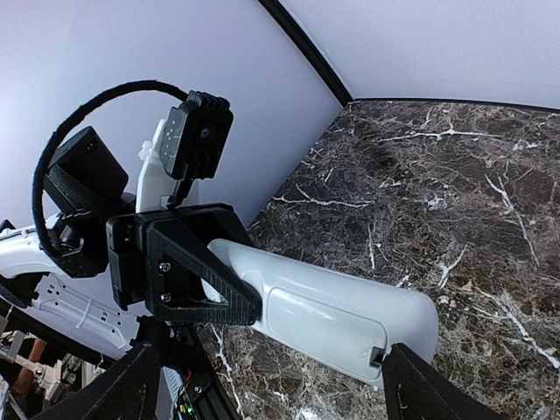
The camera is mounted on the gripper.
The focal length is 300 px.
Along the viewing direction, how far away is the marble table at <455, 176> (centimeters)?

41.8 centimeters, roughly.

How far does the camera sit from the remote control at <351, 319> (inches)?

I'd estimate 4.2 inches.

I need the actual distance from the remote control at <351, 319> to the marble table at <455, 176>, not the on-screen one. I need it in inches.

Just about 16.5 inches.

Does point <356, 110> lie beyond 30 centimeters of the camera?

yes

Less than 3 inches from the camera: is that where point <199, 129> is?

no

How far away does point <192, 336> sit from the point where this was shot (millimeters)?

Around 600 millimeters.

